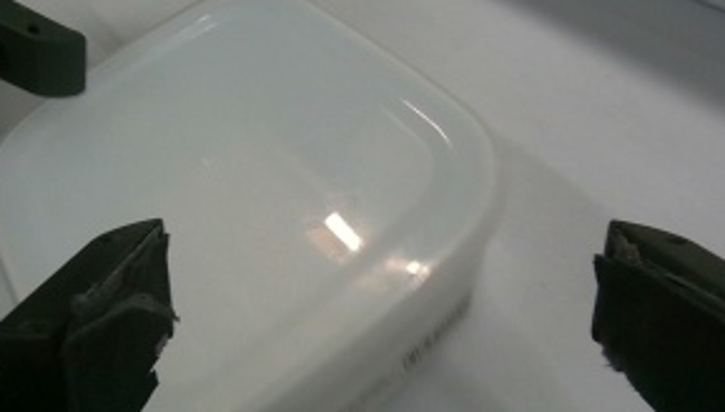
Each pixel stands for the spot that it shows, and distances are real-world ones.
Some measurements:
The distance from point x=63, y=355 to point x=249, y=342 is 12.4 centimetres.
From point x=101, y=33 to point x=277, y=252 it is 17.7 centimetres.
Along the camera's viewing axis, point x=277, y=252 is 19.8 centimetres out.
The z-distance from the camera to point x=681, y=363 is 7.5 centimetres.
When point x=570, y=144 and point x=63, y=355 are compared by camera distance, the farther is point x=570, y=144.
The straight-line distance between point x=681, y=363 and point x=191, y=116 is 21.4 centimetres.
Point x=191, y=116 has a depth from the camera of 24.2 centimetres.
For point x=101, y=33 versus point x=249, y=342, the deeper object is point x=101, y=33.
